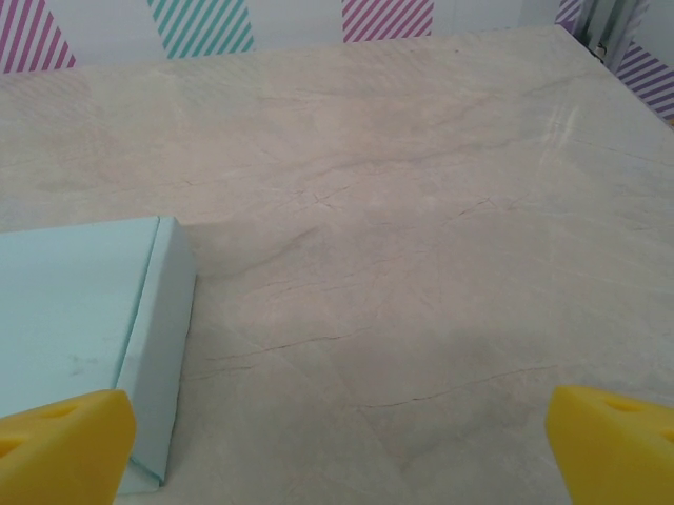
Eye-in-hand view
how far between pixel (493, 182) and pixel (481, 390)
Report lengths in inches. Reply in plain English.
In the real scene, pixel (493, 182) and pixel (481, 390) are separated by 5 inches, point to point.
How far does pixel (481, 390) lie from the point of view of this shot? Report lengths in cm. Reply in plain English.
Seen from the camera, pixel (481, 390) lies at a depth of 17 centimeters.
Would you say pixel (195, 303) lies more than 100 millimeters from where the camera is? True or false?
True.
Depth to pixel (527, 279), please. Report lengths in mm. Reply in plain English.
From the viewpoint of this photo, pixel (527, 279) is 202 millimeters away.
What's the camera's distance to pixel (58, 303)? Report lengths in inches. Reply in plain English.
Seen from the camera, pixel (58, 303) lies at a depth of 6 inches.
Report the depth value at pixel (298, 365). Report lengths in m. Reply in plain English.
Pixel (298, 365) appears at a camera distance of 0.18 meters.
